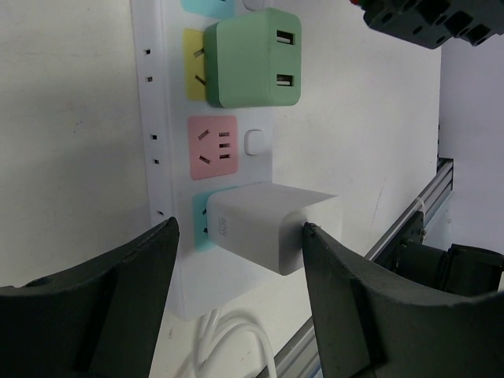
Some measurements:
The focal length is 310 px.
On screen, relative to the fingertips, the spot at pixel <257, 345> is lower.
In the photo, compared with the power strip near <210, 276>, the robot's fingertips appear higher.
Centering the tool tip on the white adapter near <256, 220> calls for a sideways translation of 0.3 inches right.
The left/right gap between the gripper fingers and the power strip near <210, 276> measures 0.7 inches left.
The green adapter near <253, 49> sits 3.2 inches from the gripper's fingertips.
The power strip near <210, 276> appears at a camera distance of 7.2 inches.
